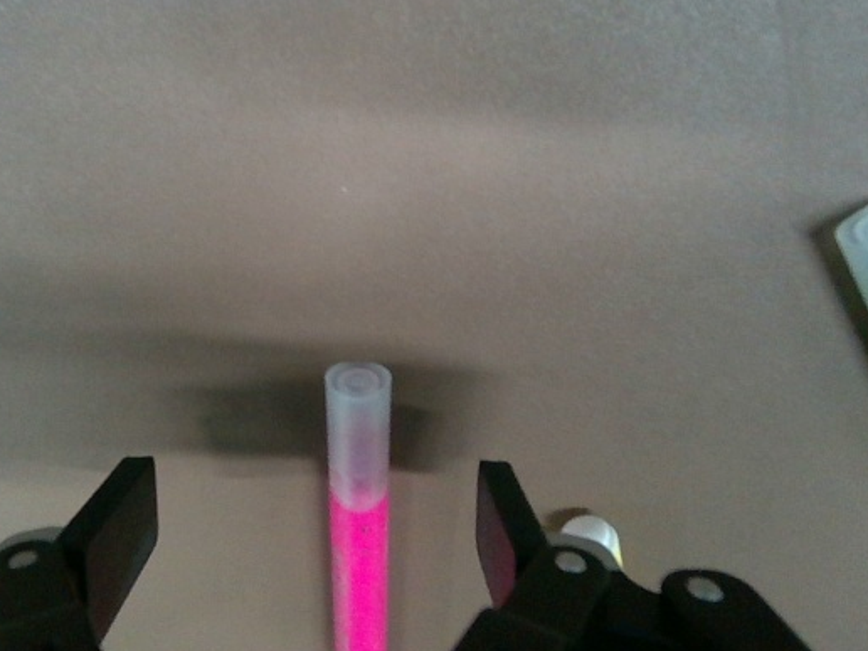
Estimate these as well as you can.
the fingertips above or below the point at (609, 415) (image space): Below
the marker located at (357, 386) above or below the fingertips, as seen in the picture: Above
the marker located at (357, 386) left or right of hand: Right
